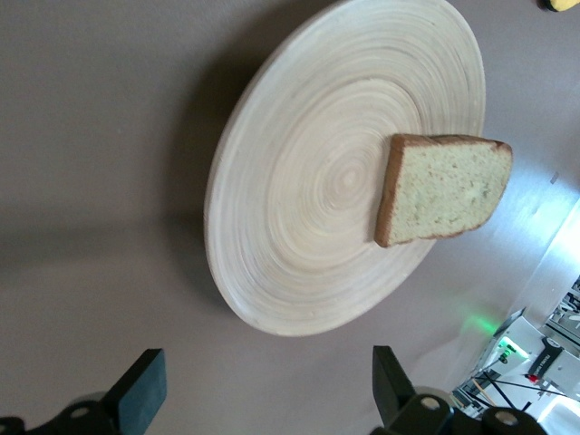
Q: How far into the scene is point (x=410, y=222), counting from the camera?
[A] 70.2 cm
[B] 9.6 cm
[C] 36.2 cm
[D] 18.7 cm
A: [C] 36.2 cm
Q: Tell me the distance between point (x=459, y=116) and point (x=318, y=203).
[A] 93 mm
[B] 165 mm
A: [B] 165 mm
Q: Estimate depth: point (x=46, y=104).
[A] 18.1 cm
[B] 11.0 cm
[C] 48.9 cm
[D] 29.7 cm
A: [A] 18.1 cm
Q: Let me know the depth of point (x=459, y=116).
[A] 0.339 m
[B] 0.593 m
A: [A] 0.339 m
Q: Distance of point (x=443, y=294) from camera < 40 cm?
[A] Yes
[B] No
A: [B] No
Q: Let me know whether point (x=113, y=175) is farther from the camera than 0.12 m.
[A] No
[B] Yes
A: [B] Yes
